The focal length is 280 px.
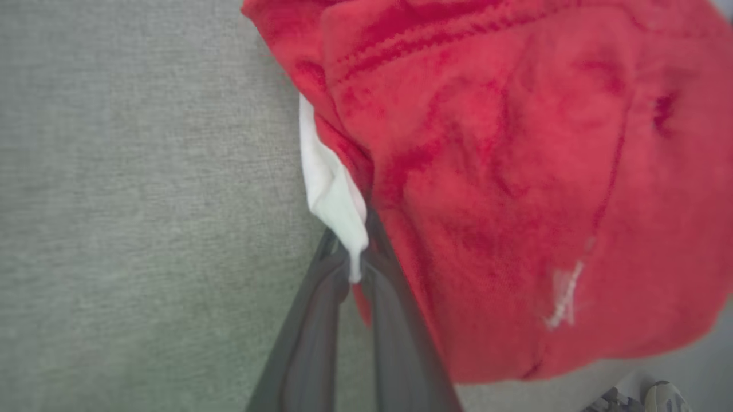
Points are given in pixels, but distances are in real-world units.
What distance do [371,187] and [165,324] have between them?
0.093 m

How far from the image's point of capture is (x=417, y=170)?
0.385ft

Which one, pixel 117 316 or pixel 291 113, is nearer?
pixel 117 316

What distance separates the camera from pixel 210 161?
11.8 centimetres

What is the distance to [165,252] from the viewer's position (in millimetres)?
105

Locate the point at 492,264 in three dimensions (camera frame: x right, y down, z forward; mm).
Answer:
(54, 28, 117)

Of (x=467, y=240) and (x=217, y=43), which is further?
(x=217, y=43)

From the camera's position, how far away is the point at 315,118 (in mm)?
129

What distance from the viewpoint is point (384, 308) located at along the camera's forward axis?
2.65 inches

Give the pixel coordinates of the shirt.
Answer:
(515,201)

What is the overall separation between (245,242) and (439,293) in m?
0.080

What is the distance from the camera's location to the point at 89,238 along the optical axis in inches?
3.88

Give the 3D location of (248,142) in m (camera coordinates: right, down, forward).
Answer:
(-0.052, -0.024, 0.125)

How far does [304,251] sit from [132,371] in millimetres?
73

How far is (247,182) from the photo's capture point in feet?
0.394

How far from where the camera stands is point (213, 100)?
126 mm

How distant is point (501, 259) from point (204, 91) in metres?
0.152
